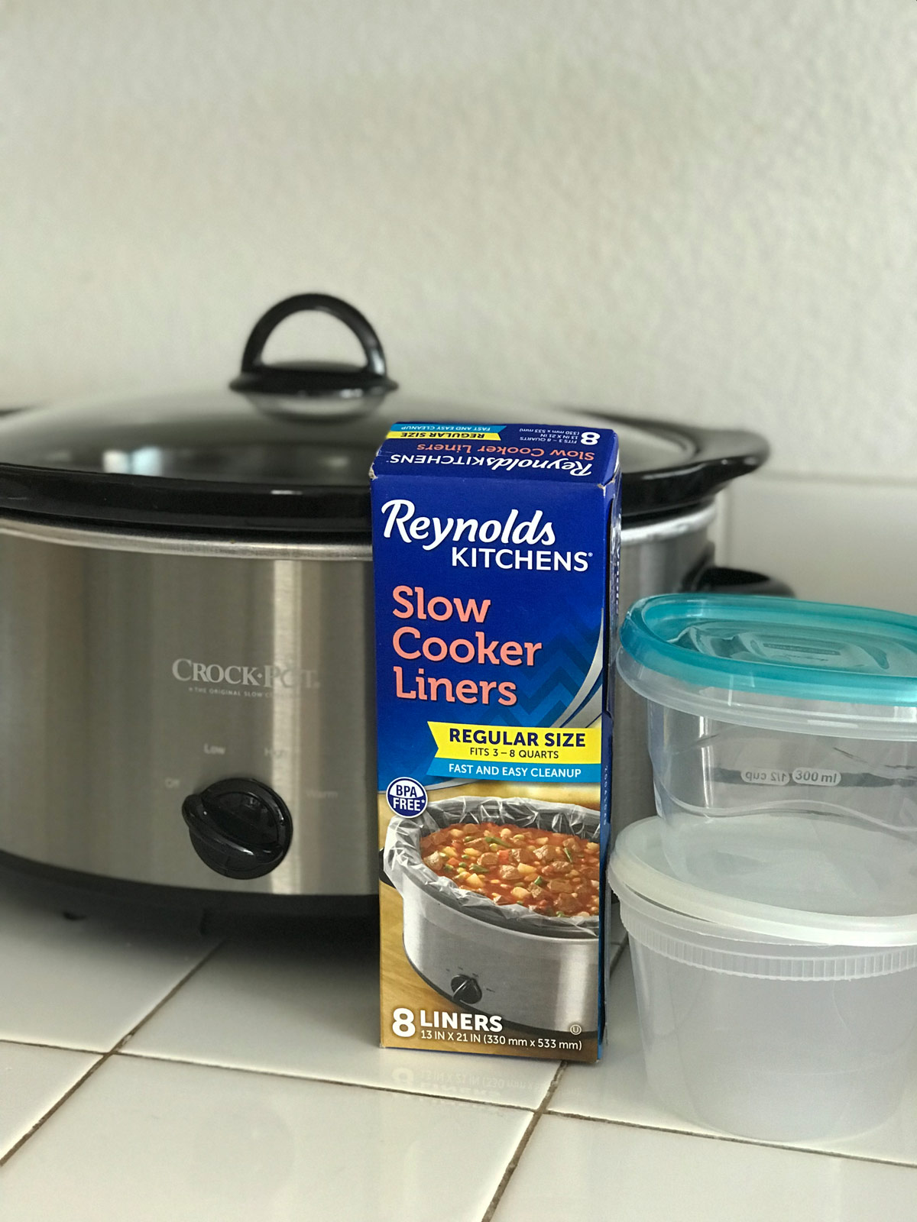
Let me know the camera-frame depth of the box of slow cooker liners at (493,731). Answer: 77.3 centimeters.
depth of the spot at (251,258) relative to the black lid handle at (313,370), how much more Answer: 17.6 centimeters.
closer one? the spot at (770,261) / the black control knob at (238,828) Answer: The black control knob at (238,828).
